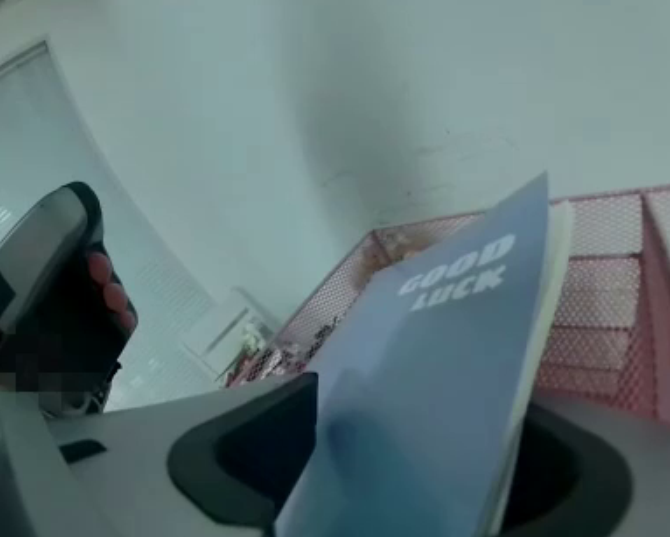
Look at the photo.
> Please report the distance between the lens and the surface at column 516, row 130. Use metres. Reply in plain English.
The surface at column 516, row 130 lies at roughly 0.236 m from the camera.
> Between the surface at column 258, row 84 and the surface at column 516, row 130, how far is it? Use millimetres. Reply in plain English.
The actual distance between the surface at column 516, row 130 and the surface at column 258, row 84 is close to 418 mm.
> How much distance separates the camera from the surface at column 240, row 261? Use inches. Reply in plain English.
The z-distance from the camera to the surface at column 240, row 261 is 31.6 in.
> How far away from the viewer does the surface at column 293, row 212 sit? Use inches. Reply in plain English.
Measured from the camera, the surface at column 293, row 212 is 21.8 in away.
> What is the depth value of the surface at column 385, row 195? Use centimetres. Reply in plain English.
The surface at column 385, row 195 sits 40.4 cm from the camera.
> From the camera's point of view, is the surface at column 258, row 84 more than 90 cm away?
No
